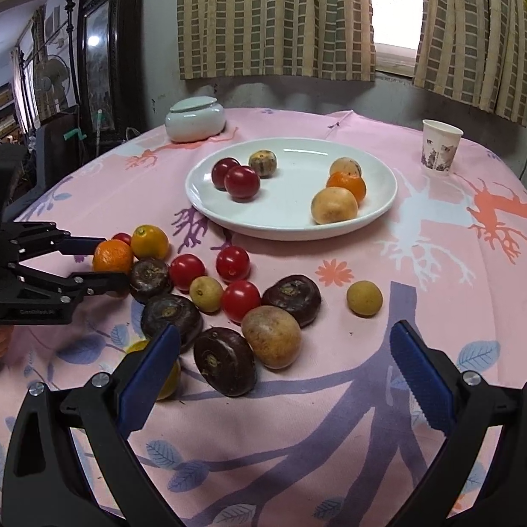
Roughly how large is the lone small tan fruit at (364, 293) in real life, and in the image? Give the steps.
Real size ≈ 2.8 cm
Opposite edges: (364, 280), (364, 318)
Size in the image = 318 - 280 = 38 px
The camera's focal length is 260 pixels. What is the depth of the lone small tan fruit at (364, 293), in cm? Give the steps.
Distance from the camera = focal length × real size / size in the image = 260 × 2.8 / 38 = 19.2 cm
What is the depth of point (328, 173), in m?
0.326
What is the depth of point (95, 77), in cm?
100.9
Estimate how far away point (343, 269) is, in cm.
22.3
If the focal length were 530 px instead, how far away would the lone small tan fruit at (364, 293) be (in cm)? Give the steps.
Distance from the camera = focal length × real size / size in the image = 530 × 2.8 / 38 = 39.1 cm
